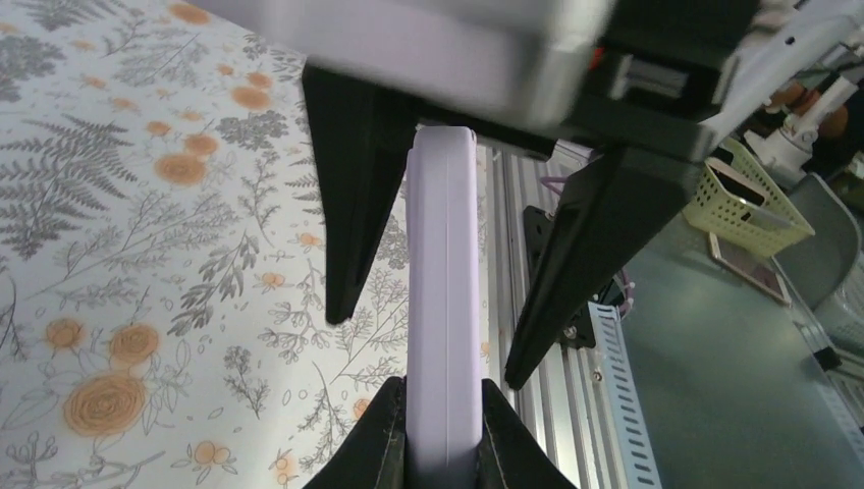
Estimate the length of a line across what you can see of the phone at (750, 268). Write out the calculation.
True span ≈ 16.3 cm
Edge pixels: (709, 241), (788, 293)
Span in pixels = √((788 − 709)² + (293 − 241)²) = 95 px
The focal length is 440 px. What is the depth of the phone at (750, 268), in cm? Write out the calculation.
Depth = focal length × true span ÷ span in pixels = 440 × 16.3 ÷ 95 = 75.5 cm
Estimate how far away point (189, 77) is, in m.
0.481
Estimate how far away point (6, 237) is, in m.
0.299
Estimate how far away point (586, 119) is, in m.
0.104
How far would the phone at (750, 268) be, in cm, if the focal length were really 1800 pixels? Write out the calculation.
Depth = focal length × true span ÷ span in pixels = 1800 × 16.3 ÷ 95 = 308.8 cm
